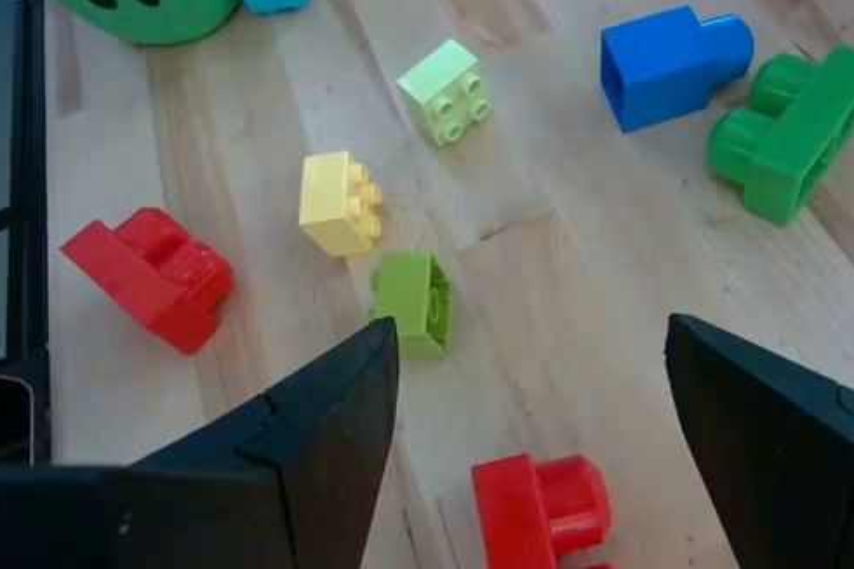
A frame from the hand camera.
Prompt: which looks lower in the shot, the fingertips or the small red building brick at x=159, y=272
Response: The fingertips are lower in the shot.

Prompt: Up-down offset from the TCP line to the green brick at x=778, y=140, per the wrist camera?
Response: Shift 2.3 centimeters up to line up.

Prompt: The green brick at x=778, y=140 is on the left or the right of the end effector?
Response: Right, no doubt.

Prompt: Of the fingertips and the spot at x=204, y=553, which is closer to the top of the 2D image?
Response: The fingertips are closer to the top edge than the spot at x=204, y=553.

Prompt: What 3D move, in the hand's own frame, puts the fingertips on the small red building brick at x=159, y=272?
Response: Move 14.2 centimeters to the left, 3.0 centimeters down and 10.9 centimeters forward.

